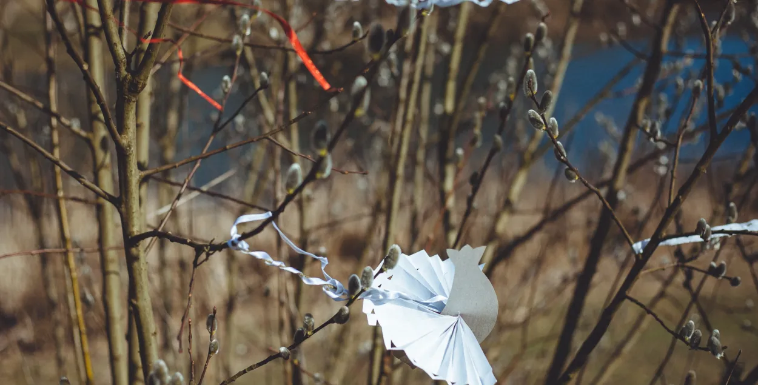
Can you tell how far the spot at pixel x=424, y=302 is from the camera? (Unit: centimetres) No need to be exact. Leave out the unit.
48
From this vantage point, how far off is the white ribbon at x=328, y=281? (Unit: centimetres) No need to be exact. Leave out the unit.
47
camera to the spot at pixel x=438, y=276 distance pls
(Unit: centimetres) No need to be exact. Leave out the unit.
49
Compute the depth of the spot at pixel x=431, y=290 in camera coordinates. (Unit: centimetres) No need to be exact. Leave out the unit.
48
please estimate depth for the spot at pixel x=465, y=289
(Unit: centimetres) No need to be exact. Leave out the unit.
47
